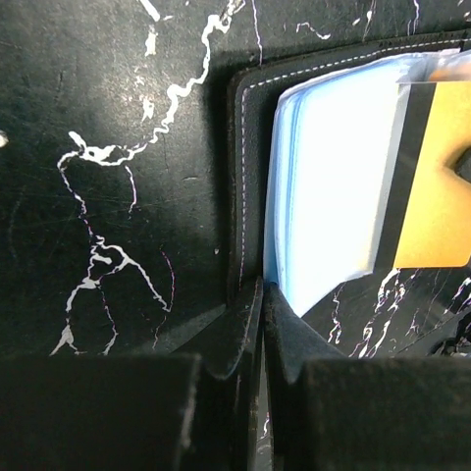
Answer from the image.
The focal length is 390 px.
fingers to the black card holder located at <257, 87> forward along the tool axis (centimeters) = 1.3
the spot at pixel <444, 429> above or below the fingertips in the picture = below
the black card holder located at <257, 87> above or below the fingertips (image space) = above
